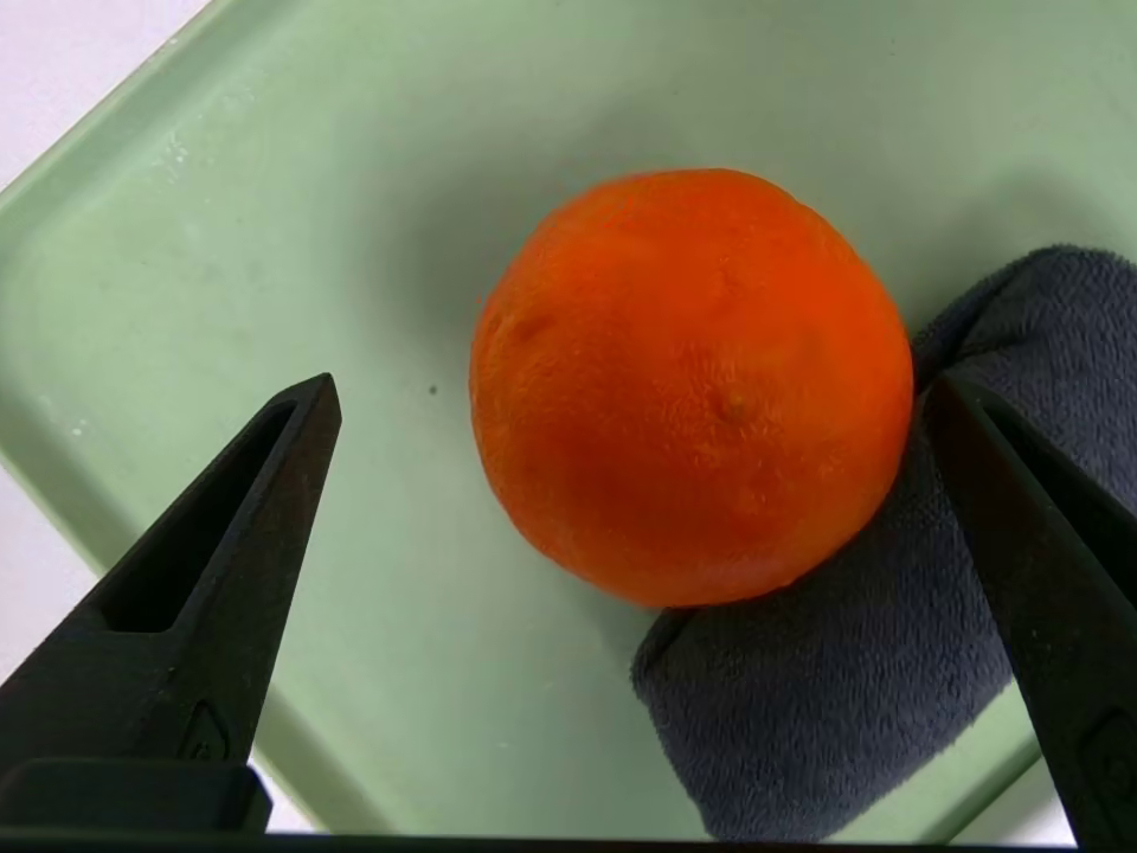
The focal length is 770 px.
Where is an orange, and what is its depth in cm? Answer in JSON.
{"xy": [691, 380], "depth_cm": 10.1}
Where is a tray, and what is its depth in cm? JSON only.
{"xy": [258, 232], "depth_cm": 17.3}
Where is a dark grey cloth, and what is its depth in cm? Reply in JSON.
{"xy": [811, 685], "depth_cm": 13.5}
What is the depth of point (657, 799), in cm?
19.1
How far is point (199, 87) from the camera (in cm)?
16.8
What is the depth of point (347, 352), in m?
0.18
